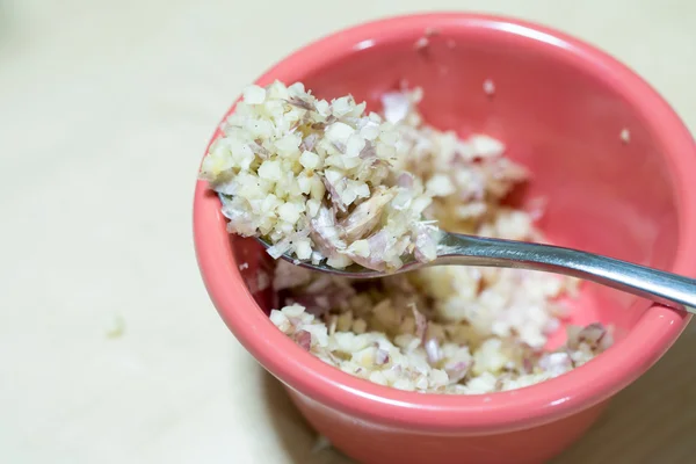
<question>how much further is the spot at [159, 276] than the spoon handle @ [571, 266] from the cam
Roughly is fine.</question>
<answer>6 centimetres.</answer>
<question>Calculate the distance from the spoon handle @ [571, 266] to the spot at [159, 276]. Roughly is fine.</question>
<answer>11 centimetres.</answer>
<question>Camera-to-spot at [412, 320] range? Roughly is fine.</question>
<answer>25 centimetres.</answer>
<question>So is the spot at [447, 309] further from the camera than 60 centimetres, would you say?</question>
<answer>Nope.</answer>
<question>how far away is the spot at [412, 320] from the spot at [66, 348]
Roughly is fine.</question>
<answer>8 centimetres.</answer>
